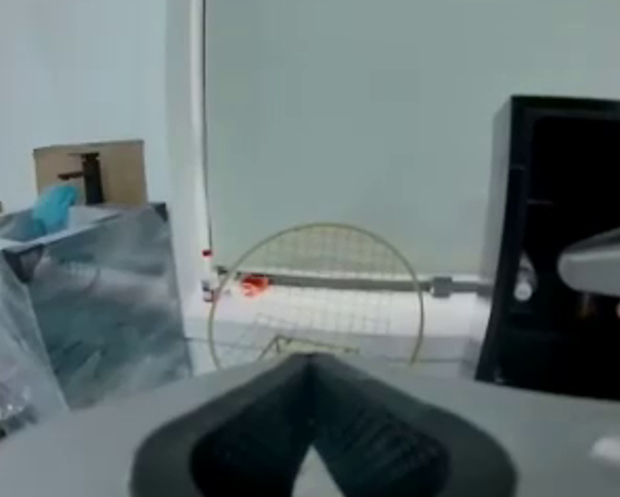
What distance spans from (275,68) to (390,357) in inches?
41.90

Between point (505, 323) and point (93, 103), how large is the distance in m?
1.31

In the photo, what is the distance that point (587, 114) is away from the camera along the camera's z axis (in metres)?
0.35

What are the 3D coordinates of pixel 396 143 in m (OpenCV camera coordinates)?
(0.297, -0.348, 1.000)

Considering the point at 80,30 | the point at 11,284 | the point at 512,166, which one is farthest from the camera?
the point at 80,30

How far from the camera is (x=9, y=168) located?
1023 mm

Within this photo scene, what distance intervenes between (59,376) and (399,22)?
136.1 centimetres

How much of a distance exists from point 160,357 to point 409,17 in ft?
4.55

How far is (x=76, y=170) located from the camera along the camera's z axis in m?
0.86

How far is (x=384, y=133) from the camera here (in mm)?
994

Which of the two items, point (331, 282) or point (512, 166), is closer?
point (512, 166)

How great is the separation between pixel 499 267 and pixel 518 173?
15.5 cm

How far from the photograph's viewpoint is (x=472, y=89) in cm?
89.7

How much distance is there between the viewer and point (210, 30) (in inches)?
37.11

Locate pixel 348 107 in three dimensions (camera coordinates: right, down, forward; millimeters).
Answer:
(134, -468, 980)

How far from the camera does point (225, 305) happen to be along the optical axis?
1.15m

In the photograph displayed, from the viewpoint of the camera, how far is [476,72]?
0.88m

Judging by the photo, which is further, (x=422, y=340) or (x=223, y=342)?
(x=223, y=342)

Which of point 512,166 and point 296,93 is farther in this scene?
point 296,93

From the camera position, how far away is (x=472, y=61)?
0.86m

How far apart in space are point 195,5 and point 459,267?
1.38 meters

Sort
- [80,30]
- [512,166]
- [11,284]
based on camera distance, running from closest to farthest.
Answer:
[512,166] → [11,284] → [80,30]

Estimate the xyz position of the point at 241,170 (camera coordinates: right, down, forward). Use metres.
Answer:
(-0.249, -0.281, 1.106)
